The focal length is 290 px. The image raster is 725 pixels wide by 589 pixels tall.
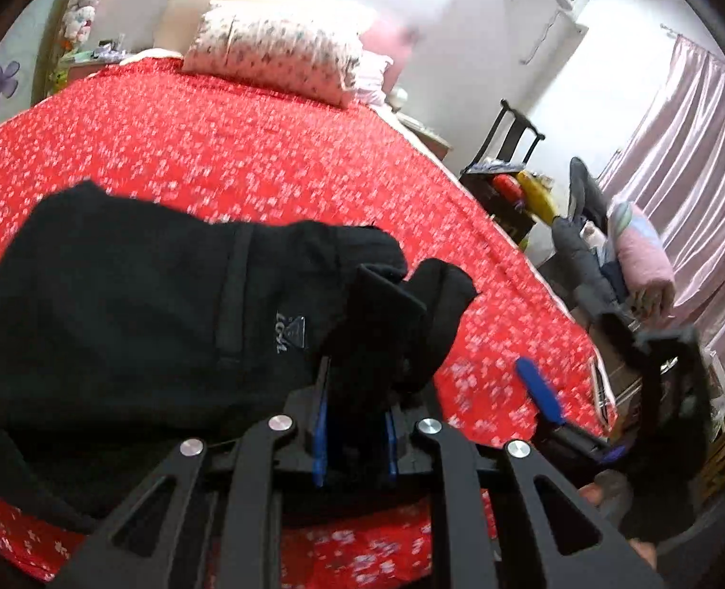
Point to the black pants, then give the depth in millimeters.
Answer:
[133, 314], 121 millimeters

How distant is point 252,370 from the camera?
0.459 ft

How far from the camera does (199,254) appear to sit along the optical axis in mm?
163

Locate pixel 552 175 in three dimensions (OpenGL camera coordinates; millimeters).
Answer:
(1421, 891, -1729)

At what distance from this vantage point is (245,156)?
40.0 cm

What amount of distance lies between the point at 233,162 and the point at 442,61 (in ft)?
6.463

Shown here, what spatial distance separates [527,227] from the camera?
5.460 feet

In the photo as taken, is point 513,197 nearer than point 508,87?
Yes

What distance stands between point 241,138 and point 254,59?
0.642 m

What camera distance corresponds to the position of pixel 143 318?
0.406ft

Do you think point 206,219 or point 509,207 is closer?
point 206,219

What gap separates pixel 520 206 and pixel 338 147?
1301 mm

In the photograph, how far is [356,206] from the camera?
429 mm

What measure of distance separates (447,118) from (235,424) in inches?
89.81

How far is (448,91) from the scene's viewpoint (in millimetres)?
1676

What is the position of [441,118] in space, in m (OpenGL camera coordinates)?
(0.579, 1.285, -1.818)

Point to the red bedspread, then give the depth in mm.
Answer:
(263, 142), 472 mm

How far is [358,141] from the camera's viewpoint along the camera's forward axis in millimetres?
734
